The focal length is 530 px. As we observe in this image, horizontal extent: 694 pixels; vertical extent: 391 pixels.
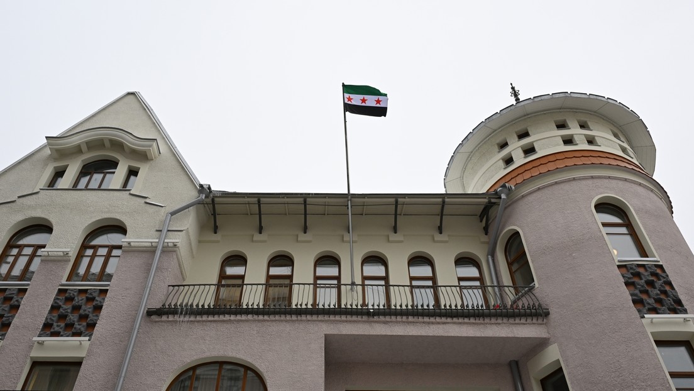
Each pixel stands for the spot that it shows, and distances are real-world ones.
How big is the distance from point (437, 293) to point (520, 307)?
224cm

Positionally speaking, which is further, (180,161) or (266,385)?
(180,161)

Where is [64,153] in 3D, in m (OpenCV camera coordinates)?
(-8.83, -1.33, 16.41)

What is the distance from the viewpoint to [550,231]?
14.0m

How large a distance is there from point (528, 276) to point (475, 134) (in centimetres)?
577

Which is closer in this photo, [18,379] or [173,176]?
[18,379]

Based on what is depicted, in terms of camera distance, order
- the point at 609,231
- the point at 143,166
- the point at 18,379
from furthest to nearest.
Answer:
the point at 143,166, the point at 609,231, the point at 18,379

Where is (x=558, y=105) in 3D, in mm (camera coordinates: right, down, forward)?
(6821, -2889, 16938)

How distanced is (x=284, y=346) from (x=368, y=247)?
471 cm

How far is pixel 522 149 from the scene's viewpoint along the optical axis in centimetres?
1692

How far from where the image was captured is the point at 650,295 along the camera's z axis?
39.8 ft

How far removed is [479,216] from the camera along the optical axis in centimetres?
1653

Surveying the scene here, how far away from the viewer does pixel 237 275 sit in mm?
15500

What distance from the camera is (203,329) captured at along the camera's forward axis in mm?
12641

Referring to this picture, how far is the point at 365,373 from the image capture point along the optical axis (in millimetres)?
13539

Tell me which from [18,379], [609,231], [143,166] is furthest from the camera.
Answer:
[143,166]

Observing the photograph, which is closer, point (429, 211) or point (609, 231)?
point (609, 231)

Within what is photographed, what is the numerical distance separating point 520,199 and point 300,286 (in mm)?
6853

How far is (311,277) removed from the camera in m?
15.3

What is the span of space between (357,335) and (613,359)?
5649mm

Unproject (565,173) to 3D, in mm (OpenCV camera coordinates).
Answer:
(6209, -616, 14930)

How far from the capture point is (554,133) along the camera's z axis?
16.5 metres

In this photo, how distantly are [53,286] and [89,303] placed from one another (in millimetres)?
1091
